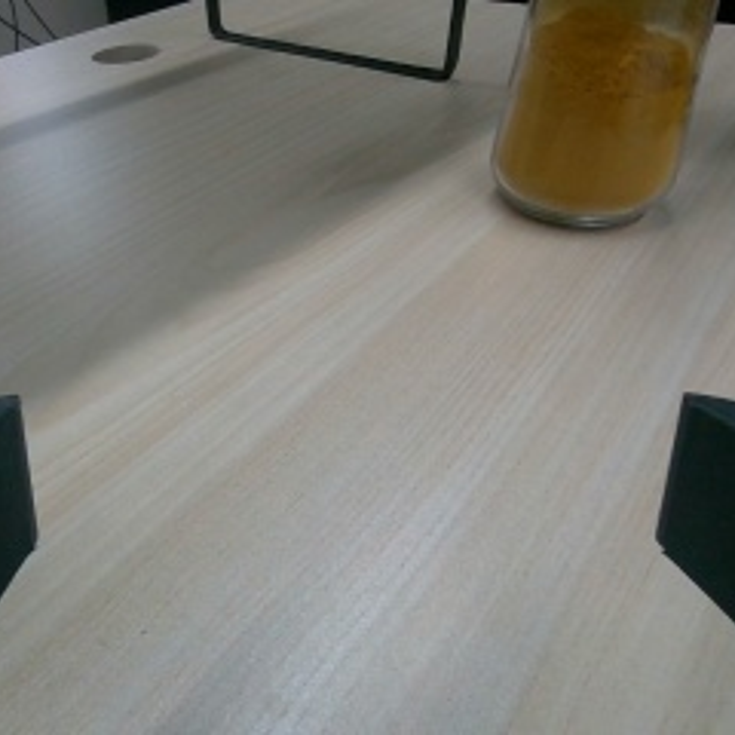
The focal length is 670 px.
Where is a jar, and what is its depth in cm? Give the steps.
Position in the image: (610, 53)
Endpoints: (513, 81), (688, 125)
Apparent size = sqrt((688 - 513)^2 + (125 - 81)^2) = 180 px
True size: about 6.8 cm
Depth = focal length * true size / apparent size = 670 * 6.8 / 180 = 25.3 cm
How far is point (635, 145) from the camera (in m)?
0.250
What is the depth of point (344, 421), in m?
0.202
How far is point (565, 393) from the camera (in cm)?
20.7
